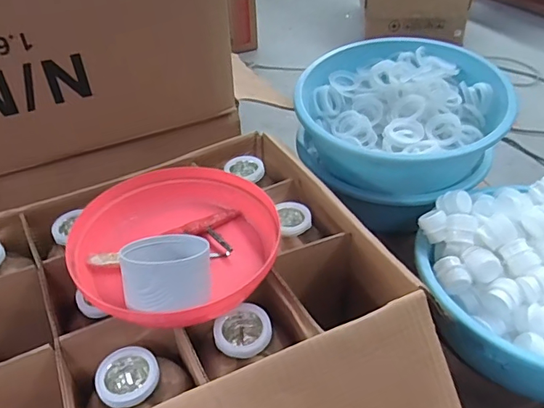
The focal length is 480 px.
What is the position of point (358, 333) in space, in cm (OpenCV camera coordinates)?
(8.3, 12.4, 46.2)

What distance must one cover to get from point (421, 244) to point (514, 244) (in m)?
0.121

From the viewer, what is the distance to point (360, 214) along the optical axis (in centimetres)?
87.3

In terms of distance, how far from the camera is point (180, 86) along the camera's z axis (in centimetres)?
73.1

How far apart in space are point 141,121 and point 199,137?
0.105 meters

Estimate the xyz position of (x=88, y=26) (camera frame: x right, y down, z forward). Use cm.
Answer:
(-24.1, -23.2, 62.4)

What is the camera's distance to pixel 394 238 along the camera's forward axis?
2.793ft

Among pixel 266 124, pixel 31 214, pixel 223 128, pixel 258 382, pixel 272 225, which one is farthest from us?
pixel 266 124

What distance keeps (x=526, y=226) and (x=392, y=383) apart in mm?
351

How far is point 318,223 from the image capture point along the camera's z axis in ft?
2.152

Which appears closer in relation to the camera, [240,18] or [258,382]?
[258,382]

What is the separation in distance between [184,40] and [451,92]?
47.8 centimetres

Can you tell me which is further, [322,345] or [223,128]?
[223,128]

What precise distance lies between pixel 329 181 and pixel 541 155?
1.010 metres

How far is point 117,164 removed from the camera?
75.3 cm

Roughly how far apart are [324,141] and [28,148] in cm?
45.8

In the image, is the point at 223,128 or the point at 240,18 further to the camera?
the point at 240,18

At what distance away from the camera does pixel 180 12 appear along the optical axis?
67.3cm

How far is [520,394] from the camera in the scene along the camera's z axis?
65.2 cm

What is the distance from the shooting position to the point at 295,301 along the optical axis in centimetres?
51.0

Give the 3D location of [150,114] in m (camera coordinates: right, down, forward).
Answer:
(-0.187, -0.136, 0.731)

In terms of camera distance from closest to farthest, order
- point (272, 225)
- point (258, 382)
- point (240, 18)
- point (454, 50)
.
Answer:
1. point (258, 382)
2. point (272, 225)
3. point (454, 50)
4. point (240, 18)

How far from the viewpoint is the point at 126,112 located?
0.710 metres
